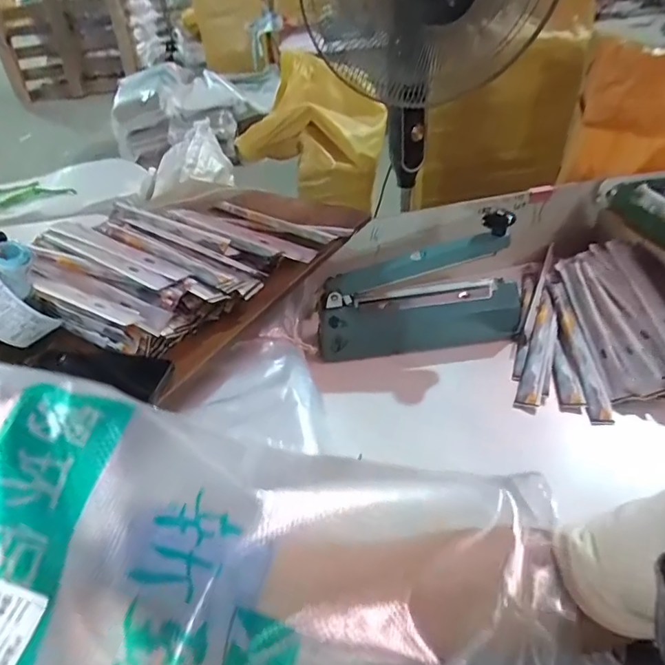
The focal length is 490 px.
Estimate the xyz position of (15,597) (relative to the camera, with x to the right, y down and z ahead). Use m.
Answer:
(-0.149, 0.125, 0.231)

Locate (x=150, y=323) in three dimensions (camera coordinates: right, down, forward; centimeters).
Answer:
(-20.2, -1.0, 54.6)

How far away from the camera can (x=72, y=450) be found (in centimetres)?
26.7

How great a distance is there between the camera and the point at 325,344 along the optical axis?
0.763 m

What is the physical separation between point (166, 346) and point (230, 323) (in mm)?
80

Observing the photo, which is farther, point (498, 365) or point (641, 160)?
point (641, 160)

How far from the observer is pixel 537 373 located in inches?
27.83

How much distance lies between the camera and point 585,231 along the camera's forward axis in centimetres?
93.3

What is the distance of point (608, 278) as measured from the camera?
82.5cm

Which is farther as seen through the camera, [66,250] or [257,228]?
[257,228]

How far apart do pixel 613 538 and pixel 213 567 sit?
0.704 ft

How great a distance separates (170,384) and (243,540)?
13.63 inches

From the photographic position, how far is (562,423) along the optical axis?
25.75 inches

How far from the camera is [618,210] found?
2.956ft

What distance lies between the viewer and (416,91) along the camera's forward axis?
1.008 metres

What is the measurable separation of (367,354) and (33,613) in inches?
22.80

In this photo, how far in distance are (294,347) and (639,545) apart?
1.642ft

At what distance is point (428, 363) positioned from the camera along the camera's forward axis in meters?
0.755

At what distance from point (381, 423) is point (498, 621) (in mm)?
432

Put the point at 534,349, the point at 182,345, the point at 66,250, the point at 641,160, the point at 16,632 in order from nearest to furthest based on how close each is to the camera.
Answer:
1. the point at 16,632
2. the point at 182,345
3. the point at 66,250
4. the point at 534,349
5. the point at 641,160

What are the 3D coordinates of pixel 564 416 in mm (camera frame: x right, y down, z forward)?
(310, 112, 656)

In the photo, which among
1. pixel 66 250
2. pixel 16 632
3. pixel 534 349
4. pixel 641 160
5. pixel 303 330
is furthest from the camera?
pixel 641 160
